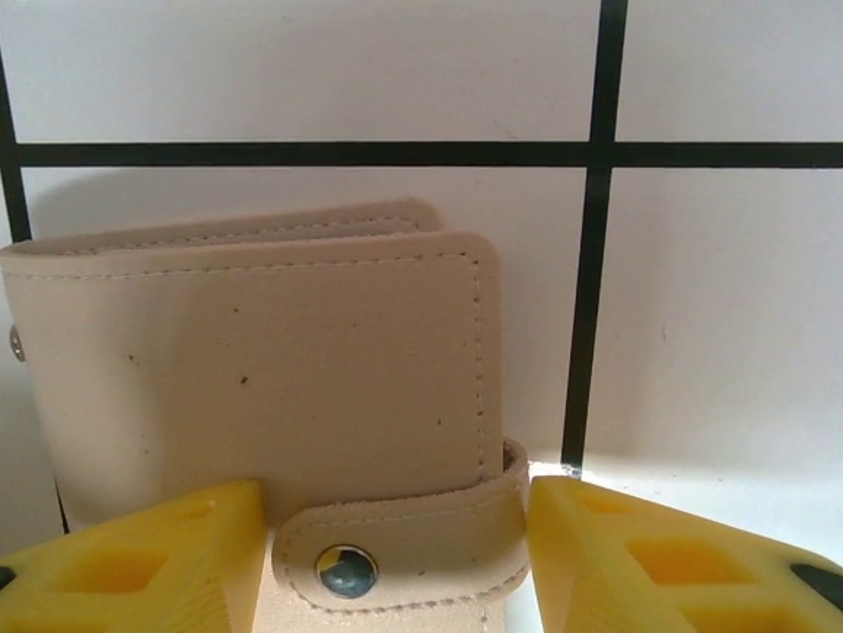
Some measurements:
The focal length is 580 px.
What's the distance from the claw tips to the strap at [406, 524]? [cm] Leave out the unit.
0.8

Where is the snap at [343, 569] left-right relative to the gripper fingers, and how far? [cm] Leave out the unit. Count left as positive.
0.8

